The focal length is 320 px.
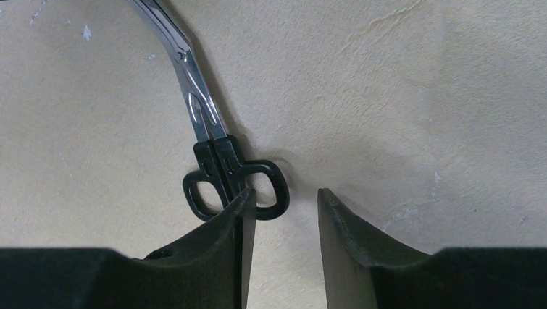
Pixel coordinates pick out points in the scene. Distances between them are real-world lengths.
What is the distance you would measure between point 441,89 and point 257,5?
3.51 inches

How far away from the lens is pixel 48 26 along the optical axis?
17.4 cm

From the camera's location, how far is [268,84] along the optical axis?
15.3 cm

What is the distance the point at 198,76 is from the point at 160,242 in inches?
4.48

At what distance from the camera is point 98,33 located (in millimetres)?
167

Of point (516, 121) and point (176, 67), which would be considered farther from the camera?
point (176, 67)

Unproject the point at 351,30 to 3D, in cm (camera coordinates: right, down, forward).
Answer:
(3.4, -5.4, 13.5)

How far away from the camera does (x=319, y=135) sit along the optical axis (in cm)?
15.5

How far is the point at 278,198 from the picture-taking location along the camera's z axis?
0.17 meters

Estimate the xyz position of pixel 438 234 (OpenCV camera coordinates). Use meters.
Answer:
(0.085, 0.041, 0.156)

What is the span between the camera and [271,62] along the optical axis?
149 mm

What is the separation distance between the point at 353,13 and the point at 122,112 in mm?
133

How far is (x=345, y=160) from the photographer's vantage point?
0.510ft

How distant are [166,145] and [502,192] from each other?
17.4 cm

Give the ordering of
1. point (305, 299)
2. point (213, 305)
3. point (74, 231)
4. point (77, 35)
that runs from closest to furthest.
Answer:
point (213, 305), point (77, 35), point (305, 299), point (74, 231)

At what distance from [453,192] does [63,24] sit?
0.711 ft

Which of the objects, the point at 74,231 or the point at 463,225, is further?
the point at 74,231

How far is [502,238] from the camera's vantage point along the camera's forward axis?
0.15 m

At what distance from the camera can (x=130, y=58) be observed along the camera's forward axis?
0.17 m

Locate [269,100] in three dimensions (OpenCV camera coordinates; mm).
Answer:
(-2, -26, 155)

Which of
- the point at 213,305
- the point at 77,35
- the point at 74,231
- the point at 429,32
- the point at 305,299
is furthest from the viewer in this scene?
the point at 74,231

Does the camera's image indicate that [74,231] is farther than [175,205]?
Yes

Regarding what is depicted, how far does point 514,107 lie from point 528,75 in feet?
0.04
